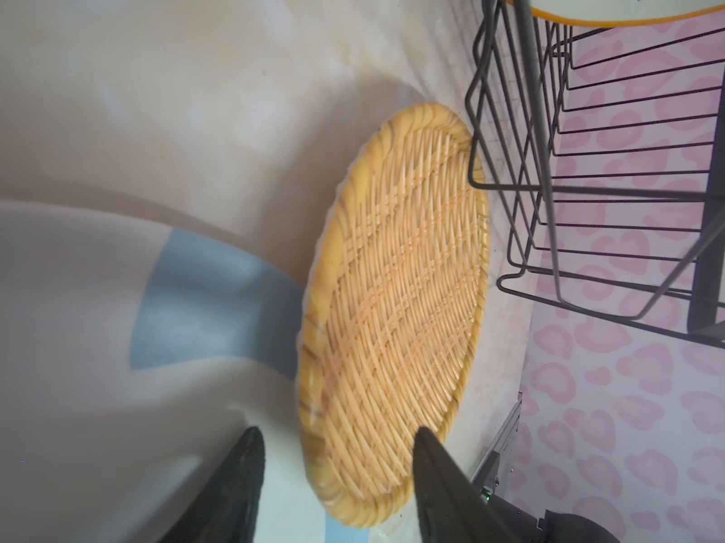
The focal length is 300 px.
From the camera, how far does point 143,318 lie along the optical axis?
0.065 meters

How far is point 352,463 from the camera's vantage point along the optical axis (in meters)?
0.117

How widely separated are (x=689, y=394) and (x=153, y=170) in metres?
0.750

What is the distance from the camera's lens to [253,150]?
85 millimetres

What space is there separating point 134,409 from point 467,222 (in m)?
0.173

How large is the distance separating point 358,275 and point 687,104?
68.7cm

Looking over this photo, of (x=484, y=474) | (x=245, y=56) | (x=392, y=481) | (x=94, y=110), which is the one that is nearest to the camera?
(x=94, y=110)

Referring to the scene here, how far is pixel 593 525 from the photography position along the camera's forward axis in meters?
0.337

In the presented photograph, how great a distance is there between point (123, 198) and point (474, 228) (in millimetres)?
178

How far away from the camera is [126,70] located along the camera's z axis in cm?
5.9

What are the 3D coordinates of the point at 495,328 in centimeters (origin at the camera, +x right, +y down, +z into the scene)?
(15.2, 6.2, 36.9)

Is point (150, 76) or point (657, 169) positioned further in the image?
point (657, 169)

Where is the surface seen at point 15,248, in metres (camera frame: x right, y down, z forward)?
(-0.060, -0.004, 0.047)

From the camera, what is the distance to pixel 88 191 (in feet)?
0.186

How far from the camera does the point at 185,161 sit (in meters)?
0.071

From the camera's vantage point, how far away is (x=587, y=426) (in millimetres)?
596

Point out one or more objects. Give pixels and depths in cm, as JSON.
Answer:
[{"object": "pastel-patch plate", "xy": [31, 306], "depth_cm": 5.0}]

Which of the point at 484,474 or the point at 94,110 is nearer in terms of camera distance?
the point at 94,110
